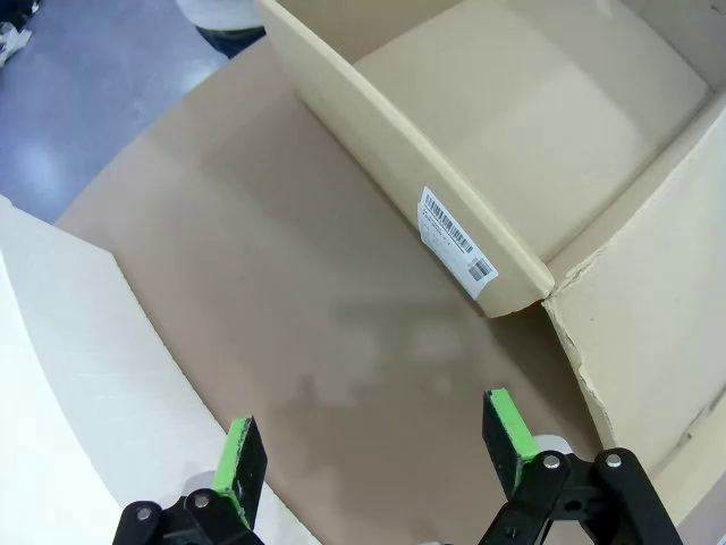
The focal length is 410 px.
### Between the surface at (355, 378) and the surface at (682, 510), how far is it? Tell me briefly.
About 0.253 m.

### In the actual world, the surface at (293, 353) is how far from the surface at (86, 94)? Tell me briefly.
It comes to 2.051 m.

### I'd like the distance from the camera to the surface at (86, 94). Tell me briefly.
That's 1.543 m.

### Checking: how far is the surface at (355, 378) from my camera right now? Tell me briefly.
I'd estimate 0.263 m.

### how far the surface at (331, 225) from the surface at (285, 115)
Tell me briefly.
0.098 m or so.

